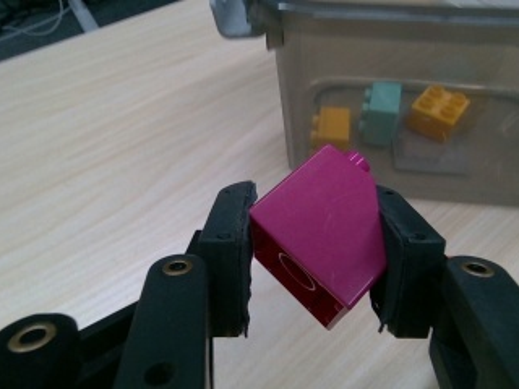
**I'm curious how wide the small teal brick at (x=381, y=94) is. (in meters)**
0.017 meters wide.

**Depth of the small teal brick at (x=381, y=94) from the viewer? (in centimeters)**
15.9 centimeters.

